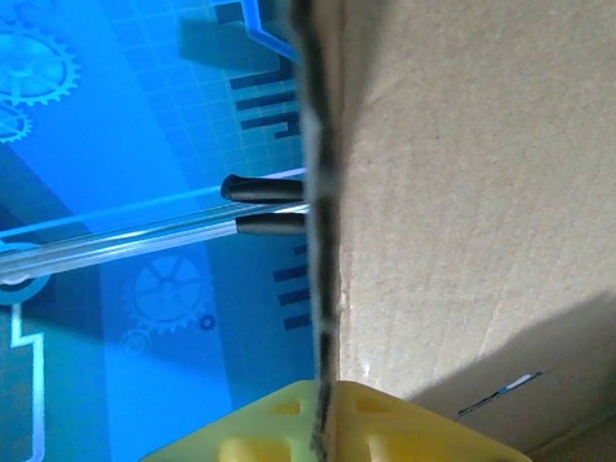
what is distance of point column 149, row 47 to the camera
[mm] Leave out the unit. 567
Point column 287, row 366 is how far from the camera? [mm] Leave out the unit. 820
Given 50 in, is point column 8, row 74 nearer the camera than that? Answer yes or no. Yes
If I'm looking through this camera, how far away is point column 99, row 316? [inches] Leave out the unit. 34.1
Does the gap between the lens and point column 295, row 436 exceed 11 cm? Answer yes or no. No
